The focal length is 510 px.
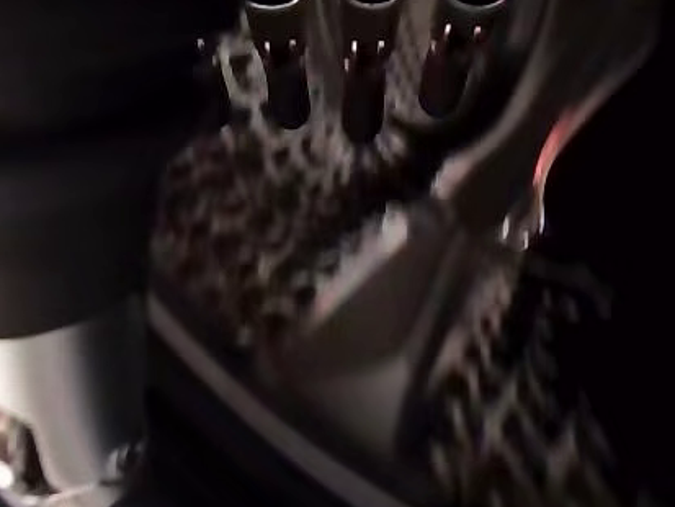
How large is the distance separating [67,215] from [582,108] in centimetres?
15.7

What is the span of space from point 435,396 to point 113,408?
0.320 feet

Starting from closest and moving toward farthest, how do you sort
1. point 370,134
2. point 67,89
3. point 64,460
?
1. point 67,89
2. point 64,460
3. point 370,134

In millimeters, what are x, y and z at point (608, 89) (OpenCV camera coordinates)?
(83, -51, 166)

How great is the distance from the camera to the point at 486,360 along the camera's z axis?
0.149 meters

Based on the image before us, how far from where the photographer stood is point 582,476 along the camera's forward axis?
0.452ft

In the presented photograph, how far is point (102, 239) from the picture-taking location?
0.059 metres

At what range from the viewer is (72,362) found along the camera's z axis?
0.064 m

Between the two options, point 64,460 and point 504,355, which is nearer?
point 64,460

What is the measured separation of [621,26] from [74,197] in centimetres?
17.1

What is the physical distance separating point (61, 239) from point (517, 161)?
0.450 ft

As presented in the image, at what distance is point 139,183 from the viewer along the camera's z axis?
59mm

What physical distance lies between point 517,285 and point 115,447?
119 mm

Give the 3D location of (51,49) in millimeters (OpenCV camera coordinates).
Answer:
(-26, -18, 45)

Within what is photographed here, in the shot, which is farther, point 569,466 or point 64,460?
point 569,466

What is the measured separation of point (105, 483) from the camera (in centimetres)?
7.7

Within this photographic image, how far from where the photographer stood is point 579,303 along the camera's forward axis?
0.502 ft

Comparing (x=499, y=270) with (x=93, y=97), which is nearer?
(x=93, y=97)

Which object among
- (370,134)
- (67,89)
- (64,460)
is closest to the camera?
(67,89)

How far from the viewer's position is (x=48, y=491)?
7.4cm

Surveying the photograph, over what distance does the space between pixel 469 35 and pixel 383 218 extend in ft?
0.193

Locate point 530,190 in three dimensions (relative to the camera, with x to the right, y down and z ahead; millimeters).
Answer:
(58, -19, 162)

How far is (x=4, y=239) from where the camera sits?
0.174 feet
